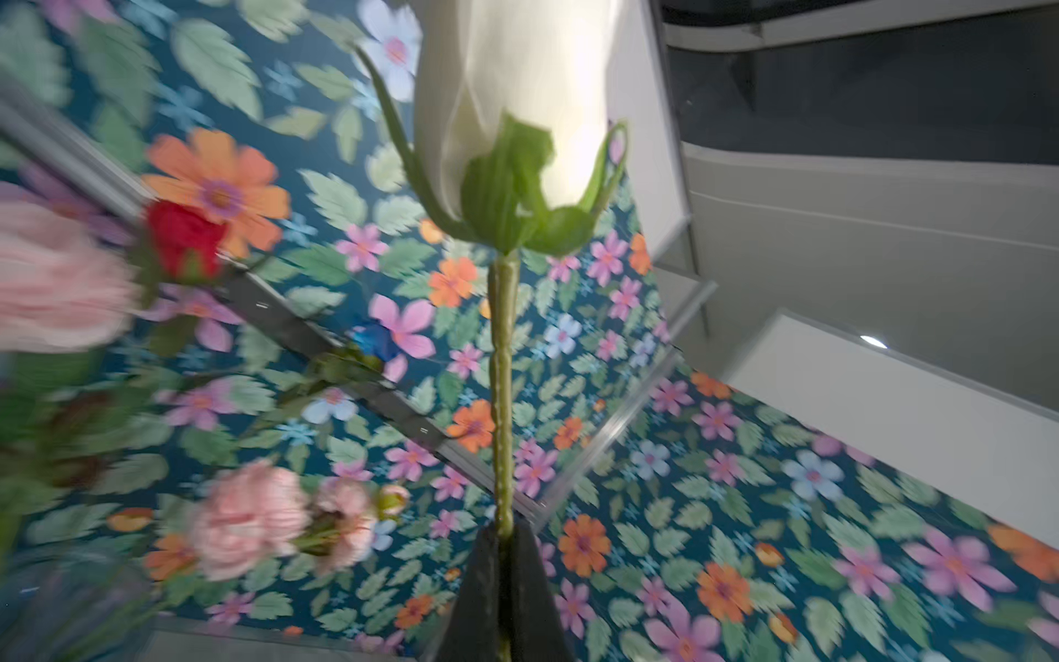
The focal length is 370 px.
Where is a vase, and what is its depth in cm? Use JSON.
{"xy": [75, 594], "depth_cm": 25.8}
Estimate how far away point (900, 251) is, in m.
1.477
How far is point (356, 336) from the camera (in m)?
0.399
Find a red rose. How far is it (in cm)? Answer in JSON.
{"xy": [185, 235], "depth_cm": 28.2}
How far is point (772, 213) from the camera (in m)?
1.780
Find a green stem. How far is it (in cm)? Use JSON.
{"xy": [505, 267], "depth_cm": 8.8}
